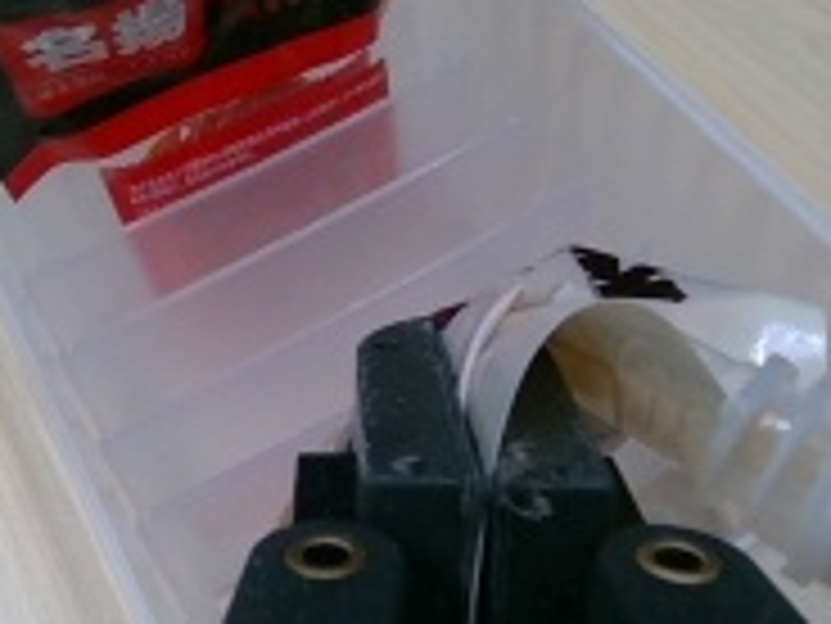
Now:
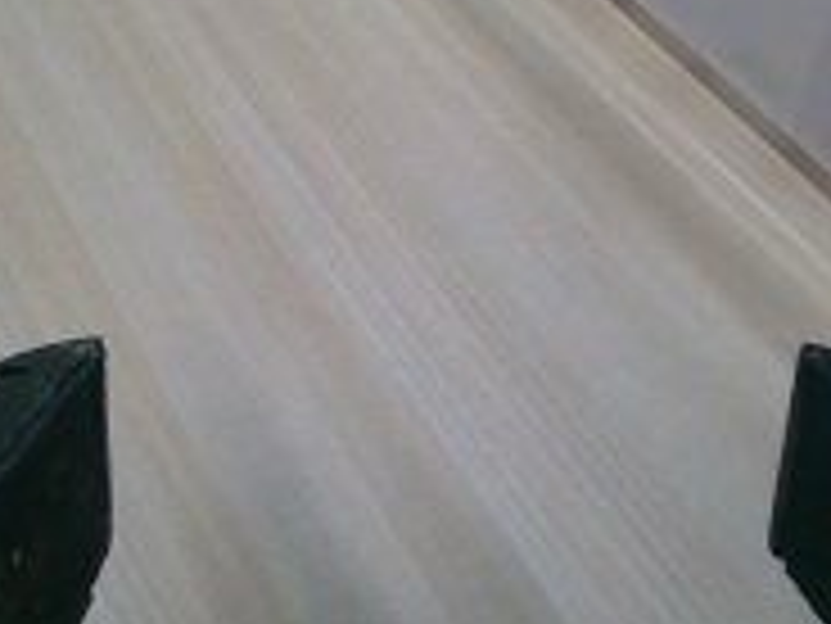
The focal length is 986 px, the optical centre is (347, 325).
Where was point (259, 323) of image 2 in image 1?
out of view
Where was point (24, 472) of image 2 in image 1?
on the gripper
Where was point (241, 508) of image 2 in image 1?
out of view
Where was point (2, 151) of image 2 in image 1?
out of view
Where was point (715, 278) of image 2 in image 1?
out of view
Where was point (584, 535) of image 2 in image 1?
out of view
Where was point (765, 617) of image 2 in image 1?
out of view
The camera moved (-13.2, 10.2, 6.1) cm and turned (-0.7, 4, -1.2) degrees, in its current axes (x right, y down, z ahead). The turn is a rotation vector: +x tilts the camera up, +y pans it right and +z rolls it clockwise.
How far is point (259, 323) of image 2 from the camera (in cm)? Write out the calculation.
In image 1: out of view, so can't triangulate
Depth: about 16.5 cm
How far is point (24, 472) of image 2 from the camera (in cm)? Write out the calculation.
In image 1: it moves with the camera, so can't triangulate
Depth: about 7.7 cm
